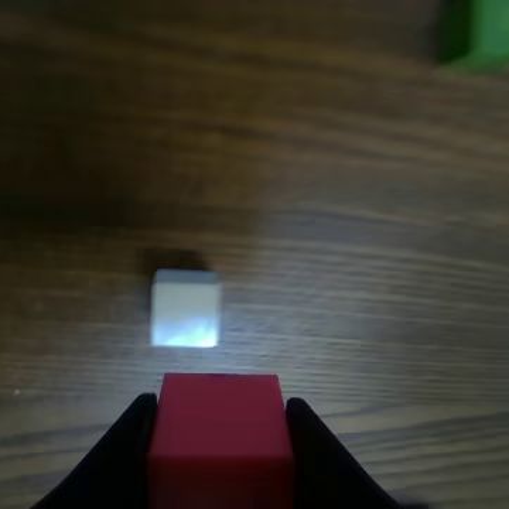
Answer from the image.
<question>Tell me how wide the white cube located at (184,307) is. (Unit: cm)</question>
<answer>2.8</answer>
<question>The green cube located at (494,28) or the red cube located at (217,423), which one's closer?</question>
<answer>red cube</answer>
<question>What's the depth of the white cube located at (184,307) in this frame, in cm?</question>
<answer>18.8</answer>
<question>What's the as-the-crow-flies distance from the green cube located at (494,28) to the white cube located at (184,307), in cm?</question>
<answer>16.3</answer>
